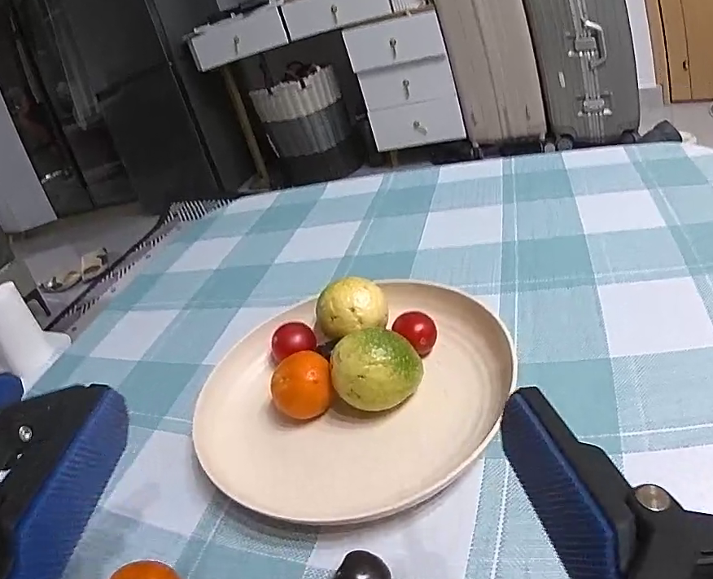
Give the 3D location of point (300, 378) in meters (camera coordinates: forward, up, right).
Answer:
(0.300, -0.054, -0.033)

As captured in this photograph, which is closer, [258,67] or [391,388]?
[391,388]

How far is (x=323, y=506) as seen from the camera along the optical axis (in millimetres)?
255

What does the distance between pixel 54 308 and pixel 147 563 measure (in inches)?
77.49

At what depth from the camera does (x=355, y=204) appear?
60.4 cm

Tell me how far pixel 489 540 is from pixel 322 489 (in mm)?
98

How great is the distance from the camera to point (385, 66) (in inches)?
74.59

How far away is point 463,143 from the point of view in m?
2.05

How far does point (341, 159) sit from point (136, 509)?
2095 millimetres

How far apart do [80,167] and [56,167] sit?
0.24m

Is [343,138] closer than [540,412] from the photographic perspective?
No

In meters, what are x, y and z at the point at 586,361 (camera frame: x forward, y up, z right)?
(0.295, -0.047, 0.148)

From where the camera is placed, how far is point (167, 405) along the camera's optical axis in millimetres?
365

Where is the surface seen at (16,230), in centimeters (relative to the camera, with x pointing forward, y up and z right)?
(327.5, 43.5, -267.8)

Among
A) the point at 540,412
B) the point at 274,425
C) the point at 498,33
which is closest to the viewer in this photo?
the point at 540,412

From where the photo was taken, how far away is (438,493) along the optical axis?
24.9 cm

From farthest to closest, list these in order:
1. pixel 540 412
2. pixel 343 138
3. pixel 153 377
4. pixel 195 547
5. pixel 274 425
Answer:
pixel 343 138, pixel 153 377, pixel 274 425, pixel 195 547, pixel 540 412

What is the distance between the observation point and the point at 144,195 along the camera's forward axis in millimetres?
2599

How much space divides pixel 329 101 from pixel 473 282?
1.90 metres

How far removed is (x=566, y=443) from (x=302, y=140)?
7.187 ft

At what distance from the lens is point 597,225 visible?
42.2 cm

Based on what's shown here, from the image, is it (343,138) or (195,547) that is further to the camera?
(343,138)

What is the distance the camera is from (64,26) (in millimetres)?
2139
